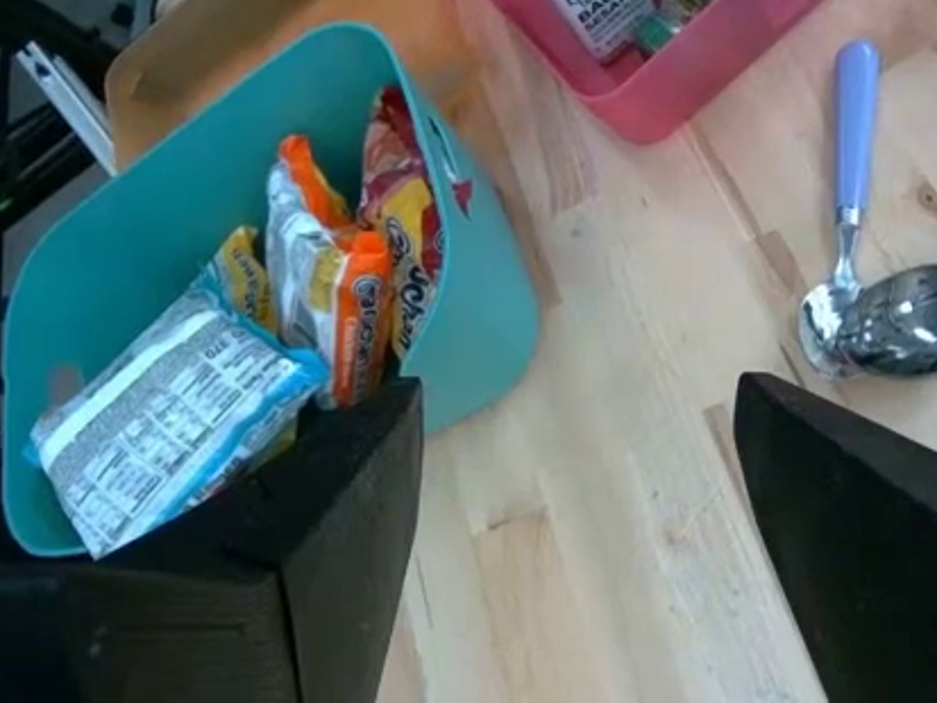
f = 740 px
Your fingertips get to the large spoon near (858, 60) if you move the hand 5.7 inches right, 1.4 inches up and 10.4 inches forward.
